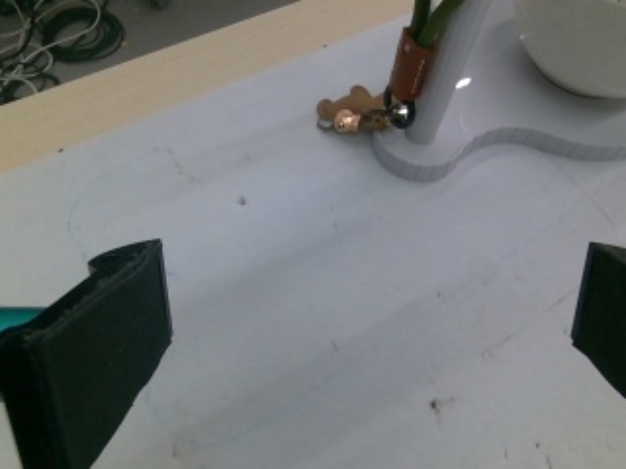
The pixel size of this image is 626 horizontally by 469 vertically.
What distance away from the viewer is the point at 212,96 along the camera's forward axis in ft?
0.977

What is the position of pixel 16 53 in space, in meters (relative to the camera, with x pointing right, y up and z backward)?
(-0.807, 0.494, -1.179)

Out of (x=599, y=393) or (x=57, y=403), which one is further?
(x=599, y=393)

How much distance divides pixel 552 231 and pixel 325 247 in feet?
0.459

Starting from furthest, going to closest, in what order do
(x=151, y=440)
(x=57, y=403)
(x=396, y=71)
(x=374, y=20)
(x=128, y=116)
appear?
(x=374, y=20) > (x=128, y=116) > (x=396, y=71) > (x=151, y=440) > (x=57, y=403)

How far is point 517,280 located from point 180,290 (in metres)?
0.189

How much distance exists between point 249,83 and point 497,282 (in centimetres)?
21.3

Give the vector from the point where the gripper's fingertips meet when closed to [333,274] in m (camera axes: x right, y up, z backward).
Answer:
(-0.002, -0.015, -0.126)

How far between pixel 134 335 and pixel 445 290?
19.0 cm

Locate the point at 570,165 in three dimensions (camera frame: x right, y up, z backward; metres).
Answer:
(0.173, 0.047, -0.278)

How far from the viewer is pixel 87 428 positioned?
0.210 ft

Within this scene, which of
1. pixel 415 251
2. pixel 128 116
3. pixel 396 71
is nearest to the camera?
pixel 396 71

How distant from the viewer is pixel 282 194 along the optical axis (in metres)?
0.262

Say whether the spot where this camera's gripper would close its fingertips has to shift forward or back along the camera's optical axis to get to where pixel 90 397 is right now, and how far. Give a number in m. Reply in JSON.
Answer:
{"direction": "back", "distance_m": 0.048}

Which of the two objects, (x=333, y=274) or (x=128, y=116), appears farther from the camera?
(x=128, y=116)

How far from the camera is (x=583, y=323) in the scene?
0.297ft

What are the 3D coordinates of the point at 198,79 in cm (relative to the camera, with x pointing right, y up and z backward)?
(-8.8, 12.0, -33.0)

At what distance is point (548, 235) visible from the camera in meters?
0.253

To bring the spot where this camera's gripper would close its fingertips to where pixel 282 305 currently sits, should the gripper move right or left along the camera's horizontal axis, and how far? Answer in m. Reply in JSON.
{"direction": "left", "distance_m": 0.030}

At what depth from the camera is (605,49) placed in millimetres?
236

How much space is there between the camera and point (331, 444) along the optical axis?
0.199m

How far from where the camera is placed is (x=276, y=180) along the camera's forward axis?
266 millimetres

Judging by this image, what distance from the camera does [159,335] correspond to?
8.8 cm

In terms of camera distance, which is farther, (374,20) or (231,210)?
(374,20)

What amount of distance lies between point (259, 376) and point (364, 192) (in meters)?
0.125

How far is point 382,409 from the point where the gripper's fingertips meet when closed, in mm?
123

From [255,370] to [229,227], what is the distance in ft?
0.273
